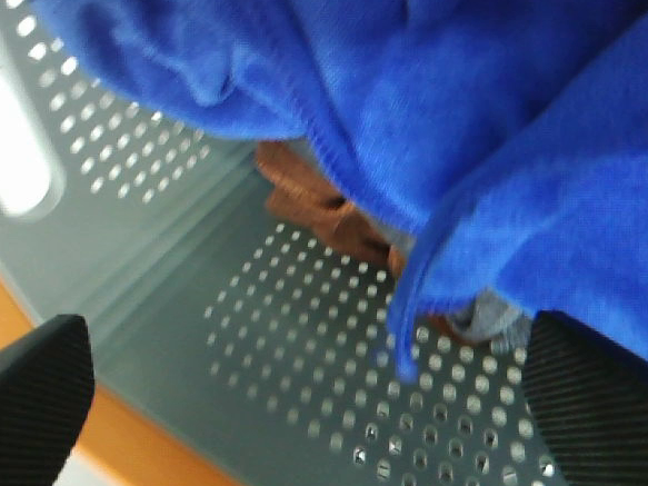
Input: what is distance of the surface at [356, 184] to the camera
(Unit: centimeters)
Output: roughly 20.4 cm
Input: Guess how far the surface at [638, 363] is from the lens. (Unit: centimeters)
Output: roughly 9.8 cm
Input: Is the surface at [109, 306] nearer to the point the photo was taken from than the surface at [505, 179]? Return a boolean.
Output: false
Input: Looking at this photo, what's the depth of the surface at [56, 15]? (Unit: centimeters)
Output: roughly 19.9 cm
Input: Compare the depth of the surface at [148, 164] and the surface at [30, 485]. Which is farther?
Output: the surface at [148, 164]
